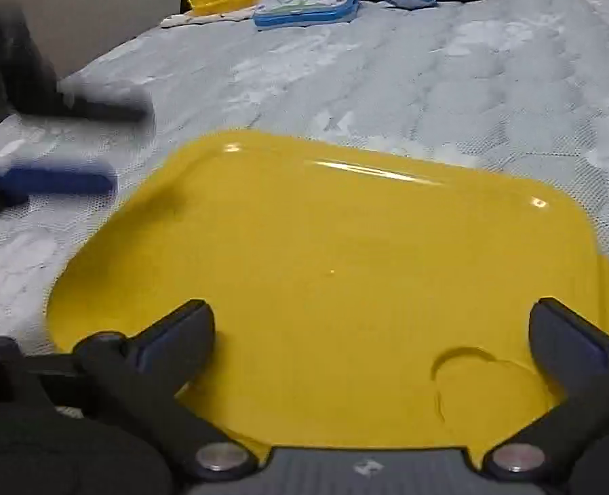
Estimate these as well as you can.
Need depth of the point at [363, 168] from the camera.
20 centimetres
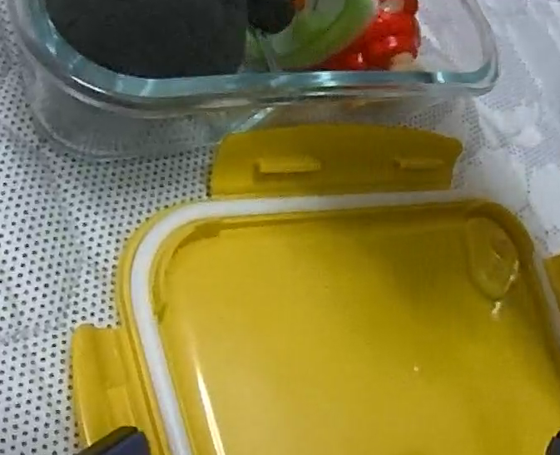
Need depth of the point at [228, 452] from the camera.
17 centimetres
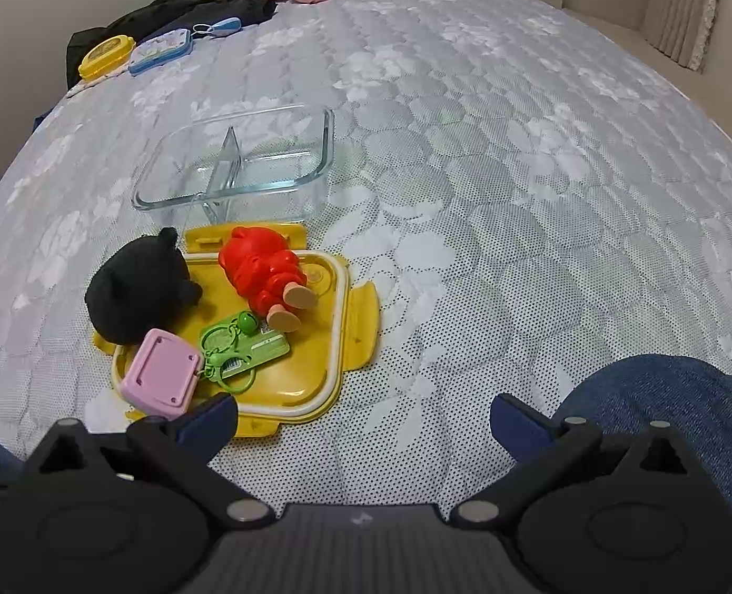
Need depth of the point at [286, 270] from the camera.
25 centimetres
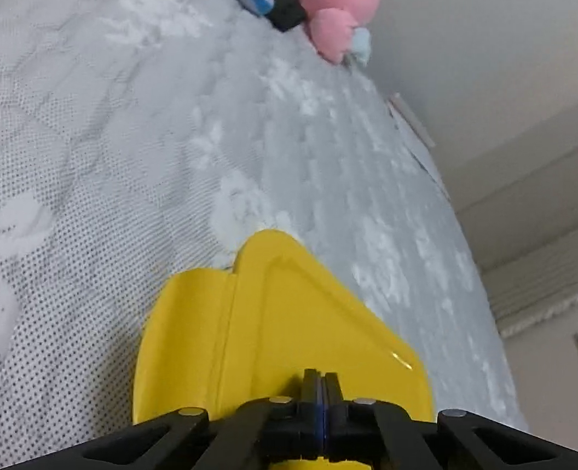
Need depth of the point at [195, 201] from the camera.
27 centimetres
